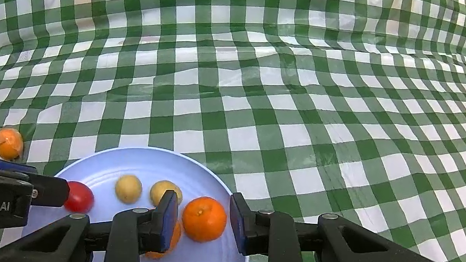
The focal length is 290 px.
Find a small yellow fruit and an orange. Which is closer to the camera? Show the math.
Small yellow fruit: at (129, 188), depth ≈ 25.0 cm
Orange: at (203, 217), depth ≈ 22.1 cm
Comparison: 22.1 < 25.0
Closer: orange
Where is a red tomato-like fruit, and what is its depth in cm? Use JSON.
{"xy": [80, 202], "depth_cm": 23.7}
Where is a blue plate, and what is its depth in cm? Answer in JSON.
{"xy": [216, 259], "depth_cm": 21.9}
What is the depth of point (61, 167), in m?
0.291
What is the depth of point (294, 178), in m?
0.290
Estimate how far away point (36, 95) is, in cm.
37.3
